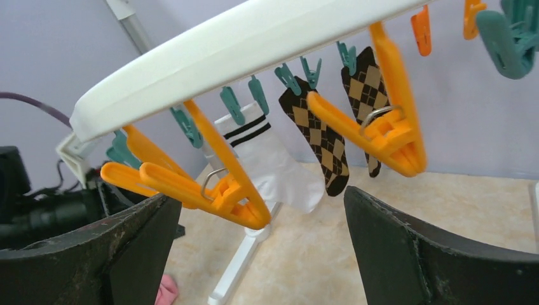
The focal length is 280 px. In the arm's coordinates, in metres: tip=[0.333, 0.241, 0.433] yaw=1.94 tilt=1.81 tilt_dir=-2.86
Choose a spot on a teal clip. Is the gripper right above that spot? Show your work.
Teal clip: at (508, 55)
Going straight down, the gripper lands: below the picture
Error right in the picture ≈ 0.138 m
Error up in the picture ≈ 0.030 m
Picture right, in the arm's axes = (cos(yaw), sin(yaw)) = (cos(1.94), sin(1.94)) = (-0.361, 0.933)
Picture up, in the arm's axes = (-sin(yaw), cos(yaw)) = (-0.933, -0.361)
Move = error right * picture right + error up * picture up = 0.138 * (-0.361, 0.933) + 0.030 * (-0.933, -0.361) = (-0.078, 0.118) m
Goal = tip + move = (0.333, 0.241) + (-0.078, 0.118) = (0.255, 0.359) m
Length of the move = sqrt((-0.078)^2 + 0.118^2) = 0.141 m
Lined up (within 0.02 m)? 0.141 >= 0.02, so no
